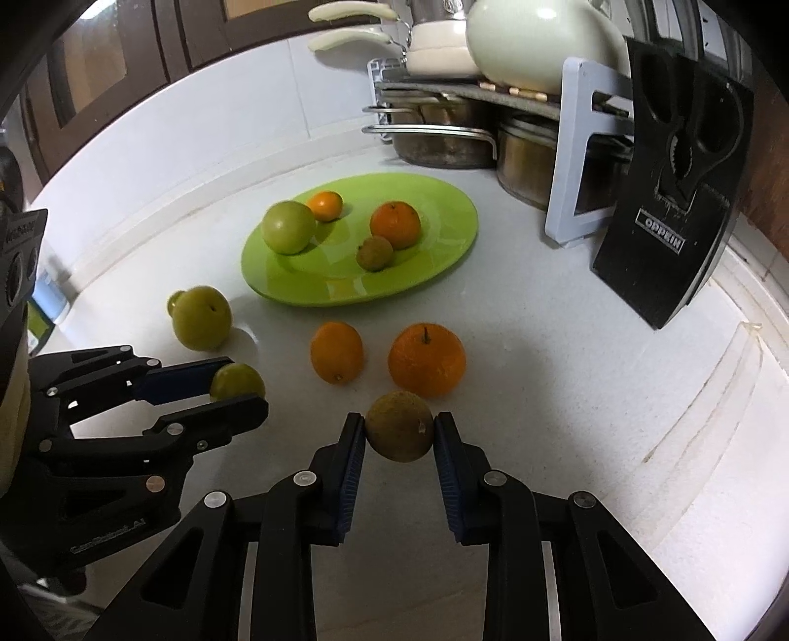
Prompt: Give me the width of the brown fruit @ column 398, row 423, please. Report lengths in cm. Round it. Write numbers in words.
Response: Three centimetres.

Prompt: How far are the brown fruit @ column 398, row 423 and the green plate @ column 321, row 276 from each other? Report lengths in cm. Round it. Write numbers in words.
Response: Sixteen centimetres.

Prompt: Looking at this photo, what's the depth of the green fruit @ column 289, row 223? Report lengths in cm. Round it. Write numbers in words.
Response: Twenty-four centimetres.

